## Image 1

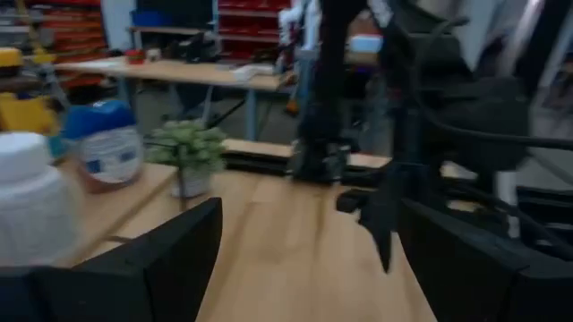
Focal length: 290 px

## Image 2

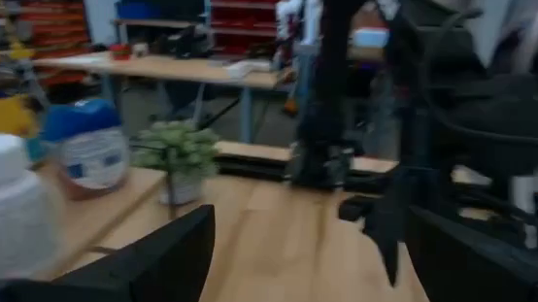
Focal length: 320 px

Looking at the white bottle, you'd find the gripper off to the right in this shot.
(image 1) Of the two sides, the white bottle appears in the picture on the left.
